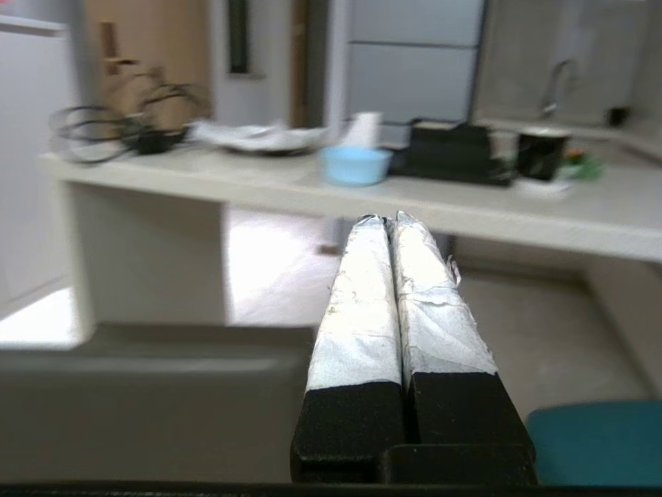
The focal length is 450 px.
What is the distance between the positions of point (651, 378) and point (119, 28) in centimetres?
285.5

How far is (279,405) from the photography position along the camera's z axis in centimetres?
40.1

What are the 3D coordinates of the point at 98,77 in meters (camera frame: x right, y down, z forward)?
(-1.153, -0.849, 2.273)

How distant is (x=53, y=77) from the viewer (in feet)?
6.431

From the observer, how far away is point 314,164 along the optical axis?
86.0 centimetres

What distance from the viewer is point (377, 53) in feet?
7.055

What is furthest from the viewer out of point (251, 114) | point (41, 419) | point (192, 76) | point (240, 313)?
point (251, 114)

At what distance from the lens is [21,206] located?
1.895 meters

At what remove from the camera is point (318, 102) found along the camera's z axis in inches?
190.04

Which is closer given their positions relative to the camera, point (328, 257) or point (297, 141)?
point (297, 141)

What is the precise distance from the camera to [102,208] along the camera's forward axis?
92.3 centimetres

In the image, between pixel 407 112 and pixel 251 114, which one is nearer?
pixel 407 112

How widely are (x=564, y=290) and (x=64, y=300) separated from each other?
7.977 ft

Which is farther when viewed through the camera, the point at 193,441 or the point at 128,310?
the point at 128,310

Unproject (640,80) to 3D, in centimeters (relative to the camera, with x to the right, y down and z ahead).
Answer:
(163.8, -88.8, 230.3)

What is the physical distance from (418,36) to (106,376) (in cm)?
209.5

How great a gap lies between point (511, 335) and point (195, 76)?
2553mm

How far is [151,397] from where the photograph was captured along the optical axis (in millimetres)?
396

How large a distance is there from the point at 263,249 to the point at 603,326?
1.816 metres

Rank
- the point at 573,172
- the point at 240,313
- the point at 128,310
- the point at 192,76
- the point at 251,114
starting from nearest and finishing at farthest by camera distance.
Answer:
the point at 573,172, the point at 128,310, the point at 240,313, the point at 192,76, the point at 251,114

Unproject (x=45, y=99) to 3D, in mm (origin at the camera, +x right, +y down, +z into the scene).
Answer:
(-1210, -634, 1944)

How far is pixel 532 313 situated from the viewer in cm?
207.9

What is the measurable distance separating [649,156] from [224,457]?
6.297 feet
